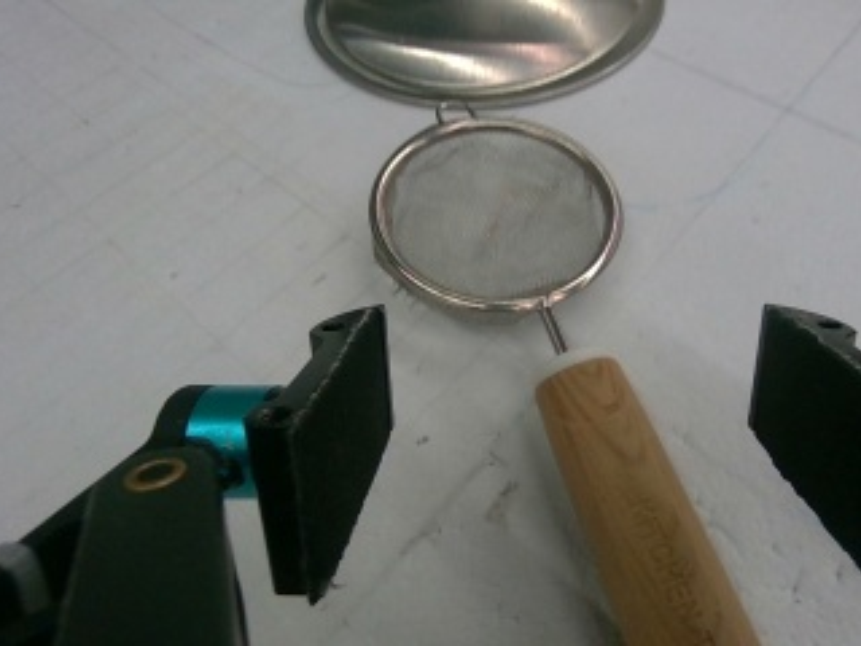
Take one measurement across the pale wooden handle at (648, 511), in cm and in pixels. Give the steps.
Actual span ≈ 2.1 cm
Edge pixels: (591, 540), (685, 493)
Span in the image = √((685 - 591)² + (540 - 493)²) = 105 px
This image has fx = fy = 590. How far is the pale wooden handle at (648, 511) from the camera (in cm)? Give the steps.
Depth = focal length · actual span / span in the image = 590 · 2.1 / 105 = 11.8 cm
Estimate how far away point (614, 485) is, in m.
0.12
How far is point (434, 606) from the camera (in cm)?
12.3
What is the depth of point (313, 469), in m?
0.07
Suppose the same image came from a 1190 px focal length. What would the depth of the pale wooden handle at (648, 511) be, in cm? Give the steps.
Depth = focal length · actual span / span in the image = 1190 · 2.1 / 105 = 23.8 cm
